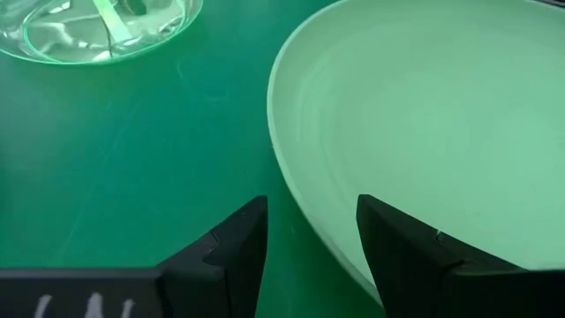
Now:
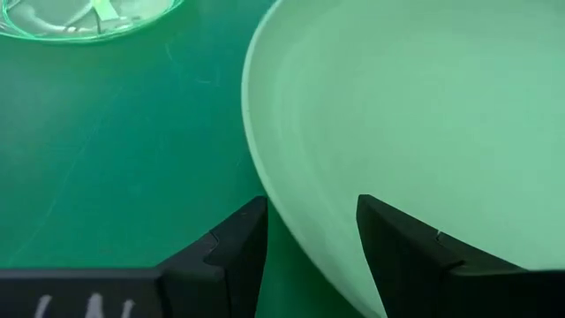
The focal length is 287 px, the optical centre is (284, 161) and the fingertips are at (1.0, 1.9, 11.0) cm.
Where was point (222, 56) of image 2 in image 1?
[231, 76]
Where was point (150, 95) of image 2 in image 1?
[162, 115]
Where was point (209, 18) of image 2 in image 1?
[216, 38]
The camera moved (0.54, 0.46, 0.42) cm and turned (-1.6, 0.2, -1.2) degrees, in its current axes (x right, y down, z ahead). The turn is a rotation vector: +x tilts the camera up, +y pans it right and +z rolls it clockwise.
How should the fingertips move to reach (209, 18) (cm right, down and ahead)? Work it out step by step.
Match in image 1: (216, 38)
Lens distortion: small
Without the rotation = (216, 38) rotated by (1.6, -0.2, 1.2) degrees = (217, 27)
Shift in y = 27 − 18 = 9 px, too small to triangulate
Estimated depth ≈ 22.0 cm
Right of the camera = (x − centre x) × depth / focal length = (209 − 284) × 22.0 / 287 = -5.7 cm
Down from the camera = (y − centre y) × depth / focal length = (18 − 161) × 22.0 / 287 = -11.0 cm
Offset = (right, down, depth) − fingertips = (-5.7, -11.0, 22.0) − (1.0, 1.9, 11.0) = (-6.7, -12.9, 11.0) cm
Between the fingers? no
